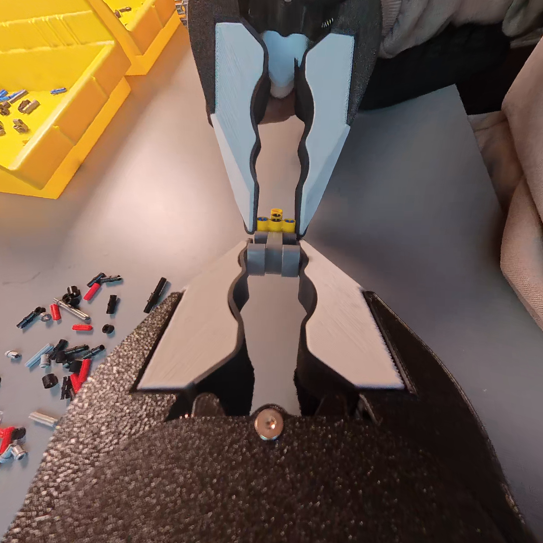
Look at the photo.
Depth check: which is nearer the camera, point (478, 19) or point (174, 43)?

Point (478, 19)

Identify whichever of point (450, 166) and point (313, 513) lies farther from the camera.

Point (450, 166)

i need the depth for point (427, 460)
Roughly is fine.

5 centimeters

Estimate how far from the lens point (132, 526) is. Roughly is fine.

4 centimeters

How much is the distance from point (132, 526) to point (450, 166)? Roughly is fine.

26 centimeters

Estimate the distance from the camera to point (172, 249). Roughly is fine.

22 centimeters

